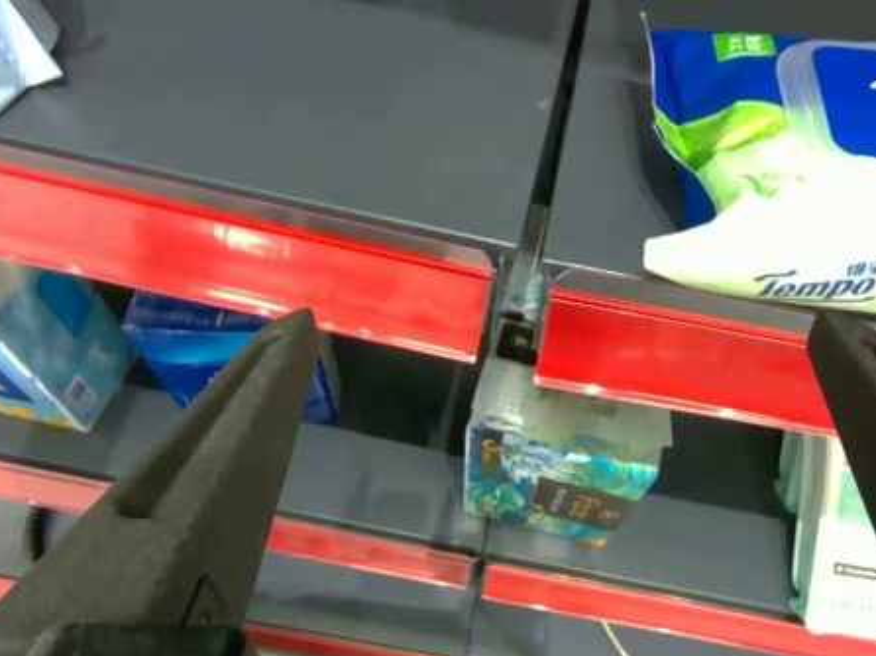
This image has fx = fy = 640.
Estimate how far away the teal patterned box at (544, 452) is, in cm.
45.5
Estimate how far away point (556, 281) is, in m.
0.245
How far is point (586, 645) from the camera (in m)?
0.811
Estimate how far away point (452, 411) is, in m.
0.658
